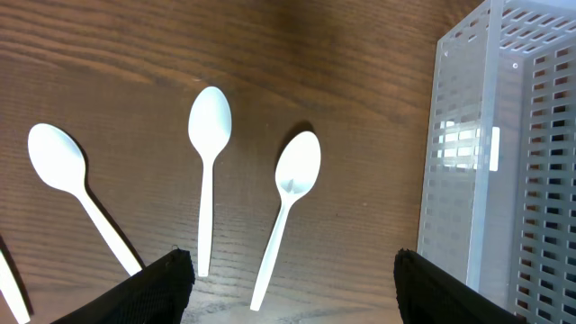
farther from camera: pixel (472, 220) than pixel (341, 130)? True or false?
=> false
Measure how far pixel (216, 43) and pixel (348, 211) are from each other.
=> 20.0 centimeters
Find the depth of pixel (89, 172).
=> 25.1 centimeters
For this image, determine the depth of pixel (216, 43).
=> 26.8 centimeters
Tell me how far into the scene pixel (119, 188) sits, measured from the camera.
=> 25.4 centimeters
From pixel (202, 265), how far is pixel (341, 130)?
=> 17.9 centimeters
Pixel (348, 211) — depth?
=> 28.1 centimeters
